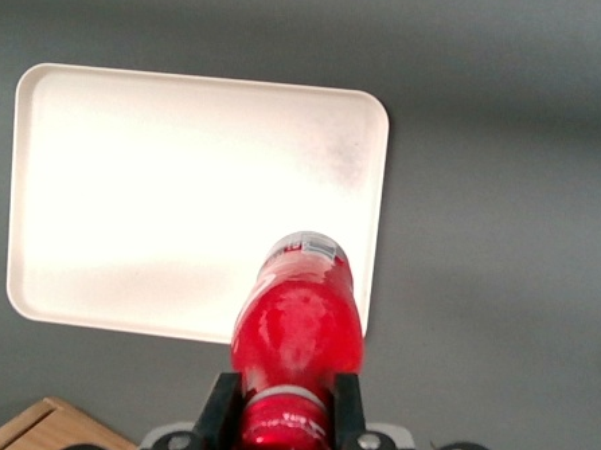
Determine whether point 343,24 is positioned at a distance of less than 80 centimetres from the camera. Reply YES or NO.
YES
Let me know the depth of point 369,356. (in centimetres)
53.6 centimetres
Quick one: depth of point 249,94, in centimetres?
51.8 centimetres
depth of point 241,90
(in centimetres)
51.8 centimetres
